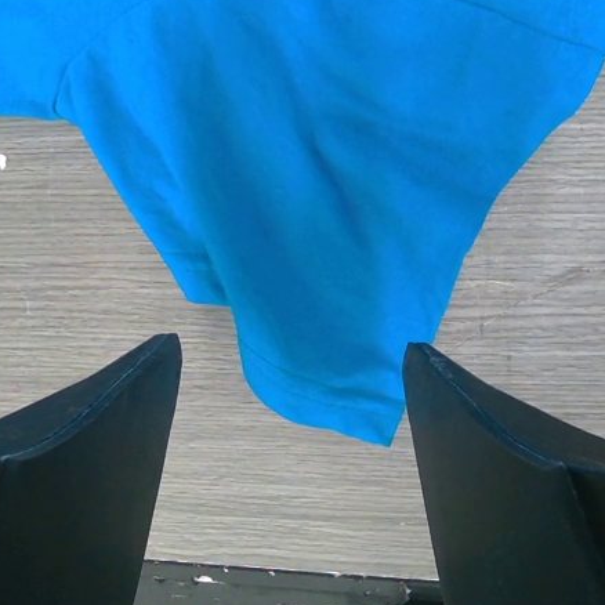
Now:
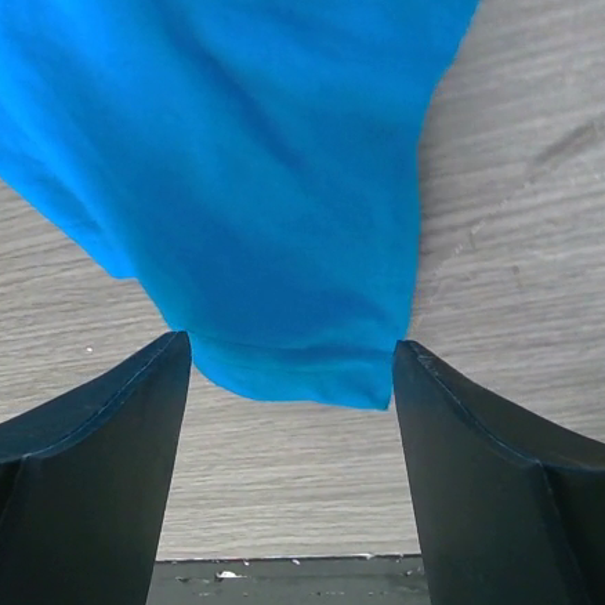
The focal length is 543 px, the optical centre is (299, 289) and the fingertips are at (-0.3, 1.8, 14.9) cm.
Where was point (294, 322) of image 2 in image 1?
[336, 366]
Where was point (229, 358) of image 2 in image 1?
[286, 385]
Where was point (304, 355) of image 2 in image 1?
[339, 393]
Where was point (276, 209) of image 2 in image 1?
[342, 275]
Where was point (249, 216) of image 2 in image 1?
[321, 276]
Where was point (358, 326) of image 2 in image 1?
[381, 376]
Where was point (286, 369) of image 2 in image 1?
[325, 401]
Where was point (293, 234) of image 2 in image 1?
[350, 296]
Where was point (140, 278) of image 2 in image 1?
[224, 307]
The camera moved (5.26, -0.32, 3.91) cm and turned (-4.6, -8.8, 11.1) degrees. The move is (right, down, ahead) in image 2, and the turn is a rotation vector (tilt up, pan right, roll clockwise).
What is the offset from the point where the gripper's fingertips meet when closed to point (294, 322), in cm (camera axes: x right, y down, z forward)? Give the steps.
In image 1: (336, 366)
Lens distortion: small
Corrected for the turn = (336, 366) rotated by (4.6, 8.8, -11.1) degrees = (431, 307)
Shift in x = 431 - 294 = 137 px
Pixels from centre = 431 - 299 = 132 px
Depth = (focal length * move right - pixels from centre * move ahead) / shift = (543 * 5.26 - 132 * 3.91) / 137 = (2856.18 - 516.12) / 137 = 2340.06 / 137 = 17.1 cm
Right of the camera = (x - centre x) * depth / focal length = (294 - 299) * 17.1 / 543 = -0.2 cm
Down from the camera = (y - centre y) * depth / focal length = (322 - 289) * 17.1 / 543 = 1.0 cm
Offset = (right, down, depth) - fingertips = (-0.2, 1.0, 17.1) - (-0.3, 1.8, 14.9) = (0.1, -0.8, 2.2) cm
Between the fingers? no
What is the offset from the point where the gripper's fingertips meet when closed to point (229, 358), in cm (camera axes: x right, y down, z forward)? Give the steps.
In image 1: (286, 385)
Lens distortion: small
Corrected for the turn = (286, 385) rotated by (4.6, 8.8, -11.1) degrees = (384, 334)
Shift in x = 384 - 229 = 155 px
Pixels from centre = 384 - 299 = 85 px
Depth = (focal length * move right - pixels from centre * move ahead) / shift = (543 * 5.26 - 85 * 3.91) / 155 = (2856.18 - 332.35) / 155 = 2523.83 / 155 = 16.3 cm
Right of the camera = (x - centre x) * depth / focal length = (229 - 299) * 16.3 / 543 = -2.1 cm
Down from the camera = (y - centre y) * depth / focal length = (358 - 289) * 16.3 / 543 = 2.1 cm
Offset = (right, down, depth) - fingertips = (-2.1, 2.1, 16.3) - (-0.3, 1.8, 14.9) = (-1.8, 0.3, 1.4) cm
Between the fingers? maybe
